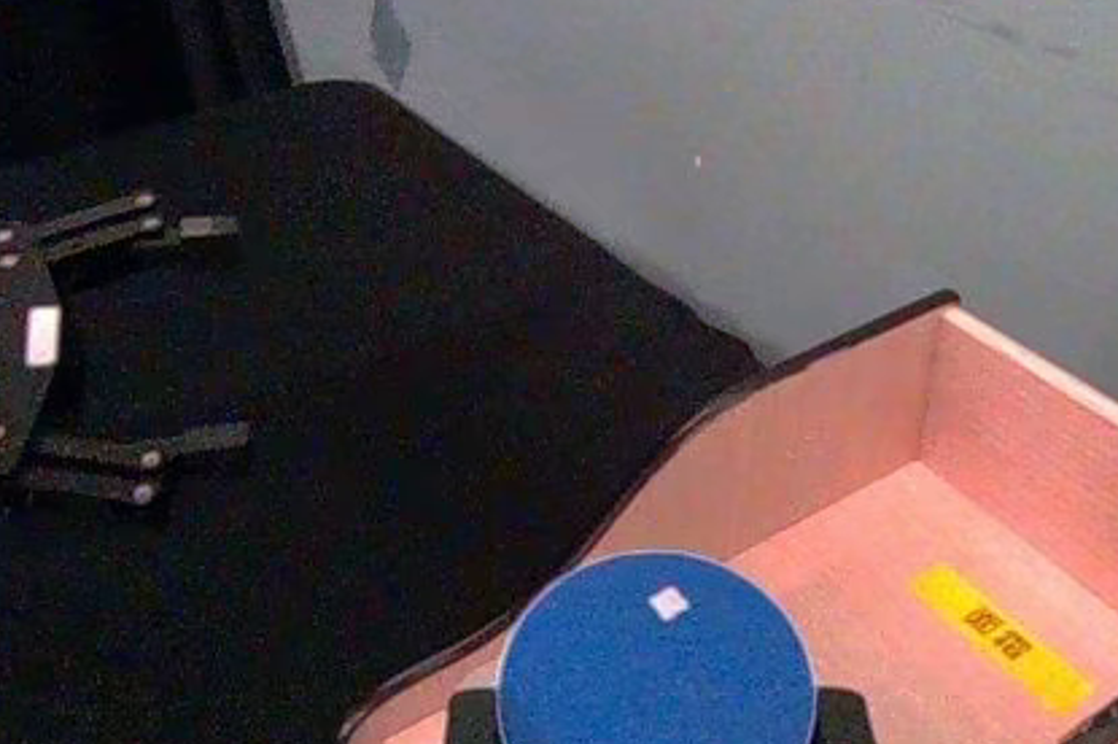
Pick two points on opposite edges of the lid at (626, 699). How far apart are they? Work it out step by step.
Actual span: about 4.6 cm
Edges: (497, 699), (817, 699)
Span in the image = 817 - 497 = 320 px
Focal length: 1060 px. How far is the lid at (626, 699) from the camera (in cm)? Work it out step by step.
Distance = focal length * actual span / span in the image = 1060 * 4.6 / 320 = 15.2 cm
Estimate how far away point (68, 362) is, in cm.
30.5
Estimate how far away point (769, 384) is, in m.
0.261
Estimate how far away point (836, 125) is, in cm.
40.2
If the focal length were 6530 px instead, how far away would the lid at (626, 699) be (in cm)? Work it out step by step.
Distance = focal length * actual span / span in the image = 6530 * 4.6 / 320 = 93.9 cm
